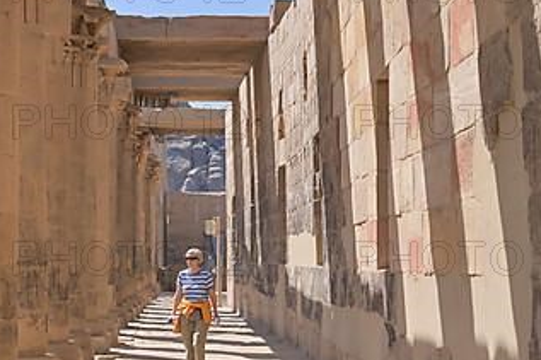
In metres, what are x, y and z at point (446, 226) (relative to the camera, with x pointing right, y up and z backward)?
(1.19, -0.31, -8.21)

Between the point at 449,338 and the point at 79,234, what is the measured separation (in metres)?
8.83

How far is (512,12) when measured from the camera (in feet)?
21.5

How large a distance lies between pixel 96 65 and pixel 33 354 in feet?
21.8

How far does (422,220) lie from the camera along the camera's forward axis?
891cm

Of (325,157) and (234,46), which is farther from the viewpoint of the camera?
(234,46)

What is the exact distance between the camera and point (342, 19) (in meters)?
12.8

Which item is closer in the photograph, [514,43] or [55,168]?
[514,43]

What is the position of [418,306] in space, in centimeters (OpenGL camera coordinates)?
(110, -94, -904)

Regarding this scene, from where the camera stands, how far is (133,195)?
2982 cm

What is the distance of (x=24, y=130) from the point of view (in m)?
11.9

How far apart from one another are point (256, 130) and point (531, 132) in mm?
18285

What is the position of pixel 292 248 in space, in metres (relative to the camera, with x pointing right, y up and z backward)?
(0.34, -1.04, -18.40)

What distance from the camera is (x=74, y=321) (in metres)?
16.1

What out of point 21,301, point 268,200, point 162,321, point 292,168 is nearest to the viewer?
point 21,301

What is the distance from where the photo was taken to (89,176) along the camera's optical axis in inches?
711

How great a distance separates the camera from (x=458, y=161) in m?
7.86

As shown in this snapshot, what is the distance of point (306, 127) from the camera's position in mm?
16297

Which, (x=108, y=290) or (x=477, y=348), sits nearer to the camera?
(x=477, y=348)

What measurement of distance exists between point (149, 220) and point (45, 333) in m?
26.4

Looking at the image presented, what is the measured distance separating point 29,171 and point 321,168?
3909 mm

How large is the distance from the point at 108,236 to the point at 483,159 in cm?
1460

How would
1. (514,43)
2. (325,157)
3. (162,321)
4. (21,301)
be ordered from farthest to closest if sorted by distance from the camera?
(162,321) > (325,157) > (21,301) > (514,43)
